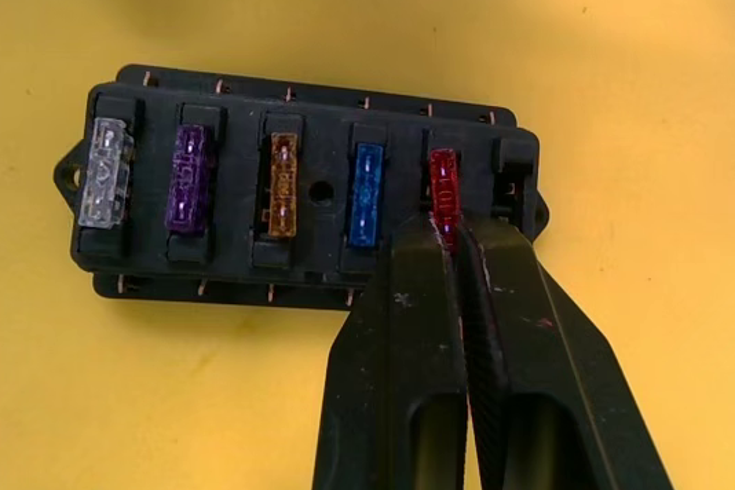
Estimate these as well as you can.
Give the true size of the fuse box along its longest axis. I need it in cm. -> 11.2 cm
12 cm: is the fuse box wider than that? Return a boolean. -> false
